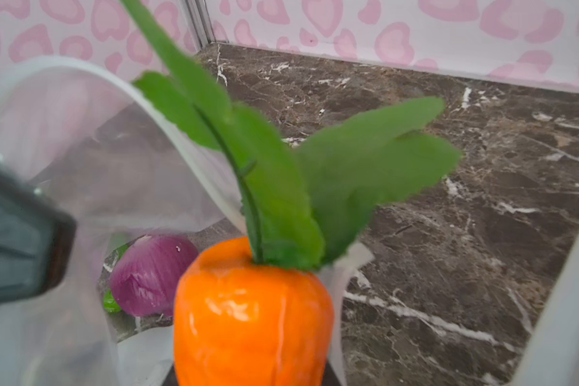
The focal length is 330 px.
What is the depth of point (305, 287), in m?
0.067
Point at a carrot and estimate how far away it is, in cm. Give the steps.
Position in the image: (253, 315)
Edge pixels: (174, 354), (327, 354)
Size in the image = 327 - 174 = 153 px
Physical size ≈ 3.2 cm
Depth = focal length * physical size / size in the image = 330 * 3.2 / 153 = 6.9 cm
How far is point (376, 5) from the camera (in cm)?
45.8
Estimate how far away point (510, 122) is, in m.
0.338
